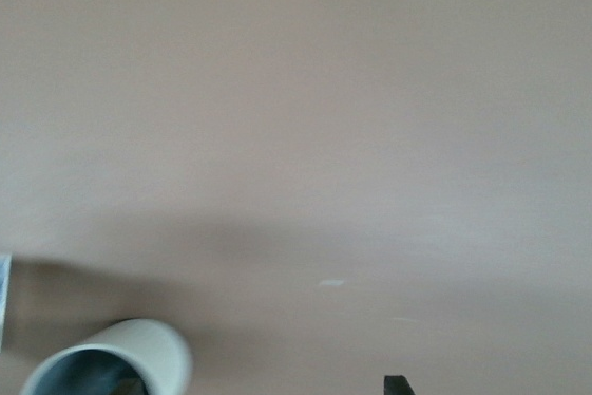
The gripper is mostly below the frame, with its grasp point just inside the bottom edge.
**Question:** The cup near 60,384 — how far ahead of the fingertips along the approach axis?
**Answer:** 10.3 cm

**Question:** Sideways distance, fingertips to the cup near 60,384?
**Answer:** left: 14.3 cm

